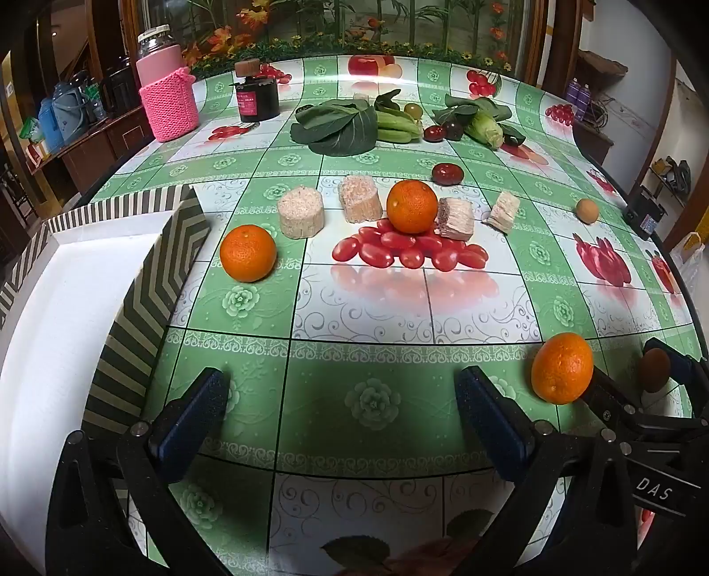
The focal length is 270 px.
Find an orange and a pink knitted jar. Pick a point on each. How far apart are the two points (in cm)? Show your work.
Orange: at (247, 251), depth ≈ 13.0 cm
Pink knitted jar: at (168, 99), depth ≈ 24.7 cm
Difference across the image ≈ 30.7 cm
Depth difference = 24.7 - 13.0 = 11.7 cm
Total distance = √(difference across the image² + depth difference²) = √(30.7² + 11.7²) = 32.9 cm
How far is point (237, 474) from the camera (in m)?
0.086
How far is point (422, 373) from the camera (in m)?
0.114
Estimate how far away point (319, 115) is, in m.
0.246
